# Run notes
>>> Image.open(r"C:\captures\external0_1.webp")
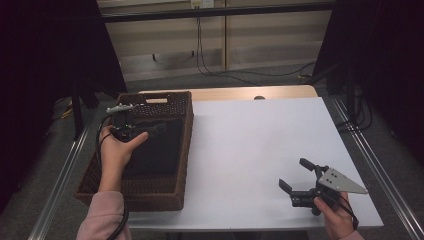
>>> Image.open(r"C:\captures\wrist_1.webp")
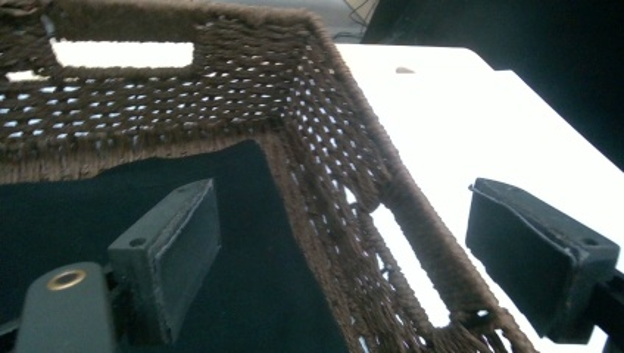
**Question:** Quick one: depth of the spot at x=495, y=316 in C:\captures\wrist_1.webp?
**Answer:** 14.4 centimeters

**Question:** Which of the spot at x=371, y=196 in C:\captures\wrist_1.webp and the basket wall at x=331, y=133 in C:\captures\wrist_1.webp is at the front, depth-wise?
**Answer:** The spot at x=371, y=196 in C:\captures\wrist_1.webp

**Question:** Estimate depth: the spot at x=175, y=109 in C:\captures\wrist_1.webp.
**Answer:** 26.4 centimeters

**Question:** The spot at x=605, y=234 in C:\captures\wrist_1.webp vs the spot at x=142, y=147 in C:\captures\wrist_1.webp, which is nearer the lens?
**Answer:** The spot at x=142, y=147 in C:\captures\wrist_1.webp

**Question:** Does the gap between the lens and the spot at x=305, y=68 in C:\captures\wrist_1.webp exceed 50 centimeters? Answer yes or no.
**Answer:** No

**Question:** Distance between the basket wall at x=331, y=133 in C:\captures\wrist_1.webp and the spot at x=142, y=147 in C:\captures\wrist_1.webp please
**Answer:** 15.7 centimeters

